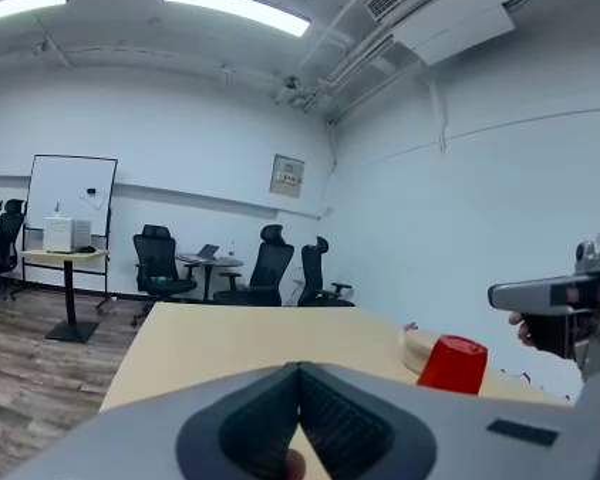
the surface at (211, 166) depth from viewpoint (m) = 2.54
the surface at (322, 125)/the surface at (161, 298) closer to camera = surface at (161, 298)
nearer the camera, the surface at (114, 327) or the surface at (174, 84) = surface at (114, 327)
the surface at (299, 191) observed depth (m) = 3.04
Distance (the surface at (161, 298), the surface at (440, 155)) (m) = 3.37
estimated depth of the surface at (440, 155) (m) = 1.66
dist the surface at (211, 166) to the surface at (114, 327) (m) = 2.11
